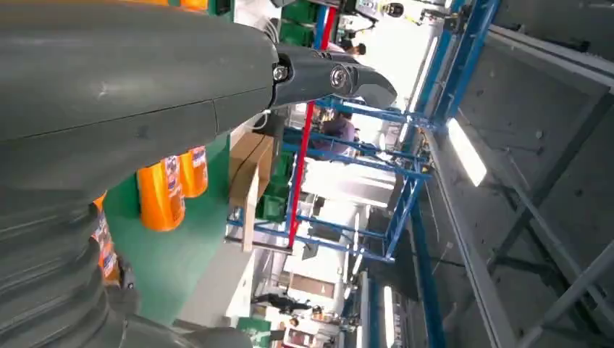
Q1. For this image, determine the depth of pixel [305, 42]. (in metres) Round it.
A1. 2.1

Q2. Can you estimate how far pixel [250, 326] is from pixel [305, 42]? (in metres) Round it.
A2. 1.8

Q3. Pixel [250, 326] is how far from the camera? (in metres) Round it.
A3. 1.7

